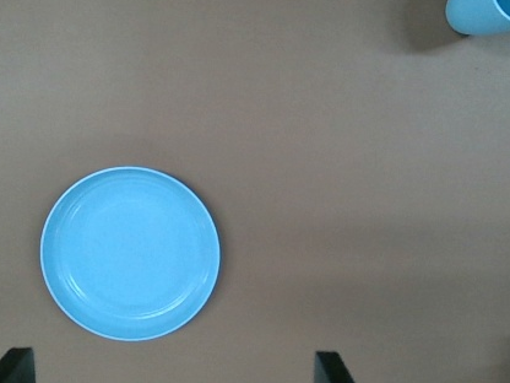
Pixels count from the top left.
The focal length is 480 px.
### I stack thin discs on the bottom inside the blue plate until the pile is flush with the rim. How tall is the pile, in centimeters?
1.5

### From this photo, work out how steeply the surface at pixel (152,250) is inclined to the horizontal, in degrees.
1

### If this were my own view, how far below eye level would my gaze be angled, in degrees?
80

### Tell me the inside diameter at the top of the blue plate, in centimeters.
18.8

